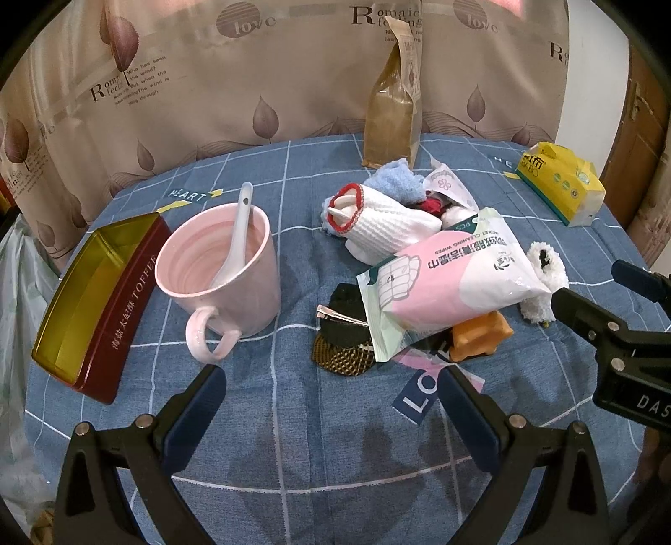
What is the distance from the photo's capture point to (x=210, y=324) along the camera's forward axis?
18.1 cm

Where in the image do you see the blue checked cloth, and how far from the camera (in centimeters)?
[294,440], 14.4 centimeters

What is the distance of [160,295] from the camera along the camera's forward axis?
24.6 centimetres

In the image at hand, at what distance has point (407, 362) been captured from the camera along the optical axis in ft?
0.605

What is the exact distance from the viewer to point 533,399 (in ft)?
0.478

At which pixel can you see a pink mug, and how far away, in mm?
(255, 297), 176 mm

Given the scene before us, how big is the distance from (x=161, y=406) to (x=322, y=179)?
0.342 meters

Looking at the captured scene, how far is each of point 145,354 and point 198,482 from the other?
137 millimetres

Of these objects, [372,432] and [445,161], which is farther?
[445,161]

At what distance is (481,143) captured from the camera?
422mm

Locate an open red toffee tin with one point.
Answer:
(105, 302)

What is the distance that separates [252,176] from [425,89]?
14.88 inches

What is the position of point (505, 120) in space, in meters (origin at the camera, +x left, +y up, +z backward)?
(-0.404, 0.391, -0.396)

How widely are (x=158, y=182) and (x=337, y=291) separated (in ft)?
1.594

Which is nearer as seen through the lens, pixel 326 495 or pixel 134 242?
pixel 326 495

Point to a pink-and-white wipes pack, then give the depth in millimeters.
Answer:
[453,277], 147 millimeters

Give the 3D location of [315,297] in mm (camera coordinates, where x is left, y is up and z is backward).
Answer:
(14, -7, -225)

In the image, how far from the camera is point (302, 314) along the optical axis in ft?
0.700

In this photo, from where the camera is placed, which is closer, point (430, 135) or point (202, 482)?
point (202, 482)

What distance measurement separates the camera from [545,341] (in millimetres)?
174

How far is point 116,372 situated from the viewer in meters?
0.181
